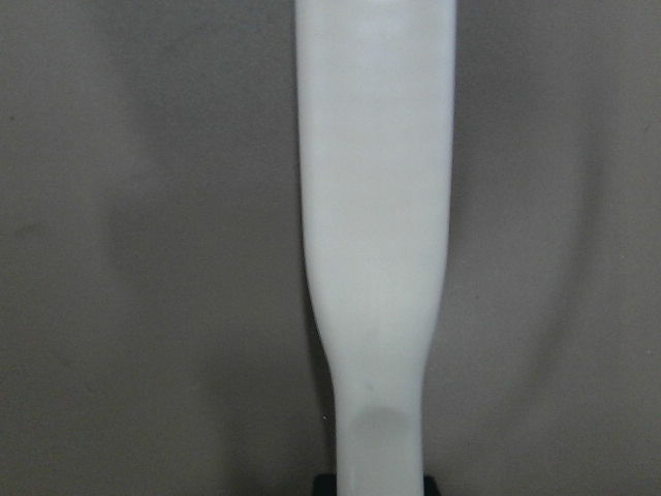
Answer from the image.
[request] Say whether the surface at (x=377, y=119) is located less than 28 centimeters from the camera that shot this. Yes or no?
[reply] Yes
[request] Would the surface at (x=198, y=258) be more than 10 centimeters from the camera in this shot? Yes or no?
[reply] Yes
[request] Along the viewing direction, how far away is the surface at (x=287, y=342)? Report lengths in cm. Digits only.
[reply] 20.3
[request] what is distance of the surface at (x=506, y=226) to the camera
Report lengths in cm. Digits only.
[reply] 19.5
